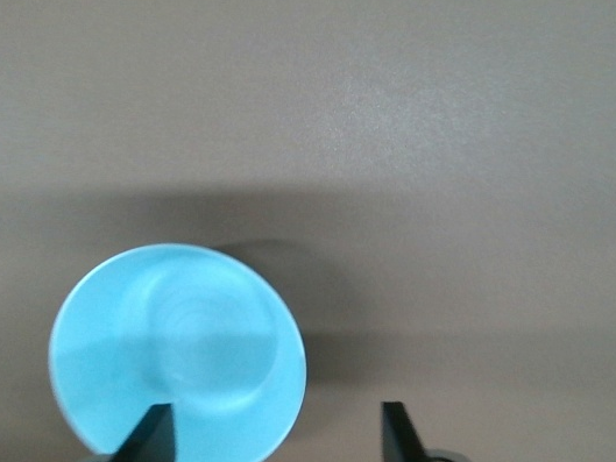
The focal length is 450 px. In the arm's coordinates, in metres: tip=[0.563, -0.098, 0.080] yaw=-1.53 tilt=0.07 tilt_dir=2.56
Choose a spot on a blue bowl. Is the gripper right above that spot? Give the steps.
Blue bowl: pixel (174, 324)
Going straight down, the gripper lands at: (290, 356)
Error right in the picture ≈ -0.067 m
Error up in the picture ≈ 0.008 m
Picture right, in the arm's axes = (cos(yaw), sin(yaw)) = (cos(-1.53), sin(-1.53)) = (0.041, -0.999)
Picture up, in the arm's axes = (-sin(yaw), cos(yaw)) = (0.999, 0.041)
Move = error right × picture right + error up × picture up = -0.067 × (0.041, -0.999) + 0.008 × (0.999, 0.041) = (0.005, 0.067) m
New position = tip + move = (0.563, -0.098) + (0.005, 0.067) = (0.568, -0.031) m
Length of the move = √(0.005² + 0.067²) = 0.067 m
Lined up (within 0.02 m)? 0.067 ≥ 0.02, so no
